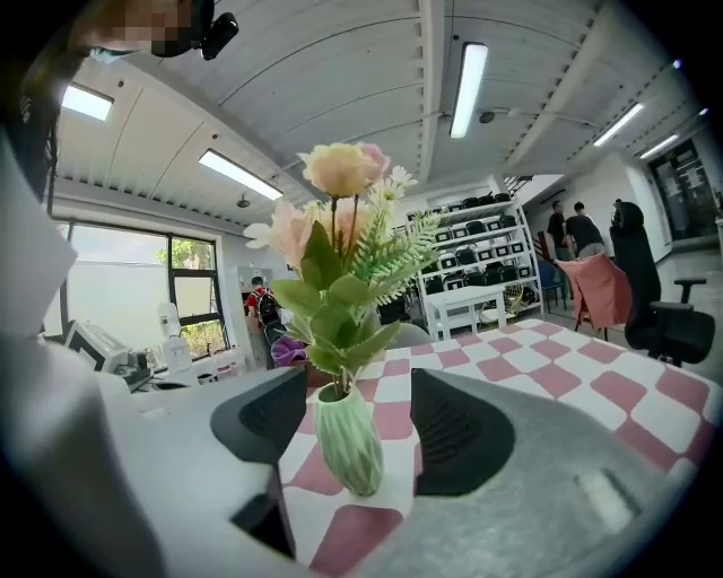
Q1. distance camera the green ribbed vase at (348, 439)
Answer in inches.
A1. Approximately 4.0 inches.

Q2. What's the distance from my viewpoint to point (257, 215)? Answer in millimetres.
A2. 3004 millimetres, roughly.

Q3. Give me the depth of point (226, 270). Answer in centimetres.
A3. It's 273.7 centimetres away.

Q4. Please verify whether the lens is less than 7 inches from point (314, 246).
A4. yes

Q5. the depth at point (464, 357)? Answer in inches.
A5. 13.3 inches, roughly.

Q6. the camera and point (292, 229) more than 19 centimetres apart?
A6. no

